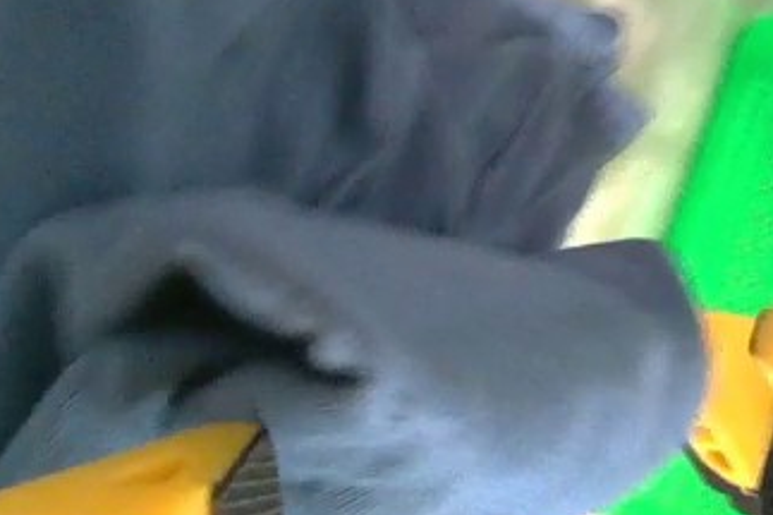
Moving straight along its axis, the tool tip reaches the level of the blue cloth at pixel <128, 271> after 1.1 in.
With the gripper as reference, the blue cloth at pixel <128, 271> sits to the left.
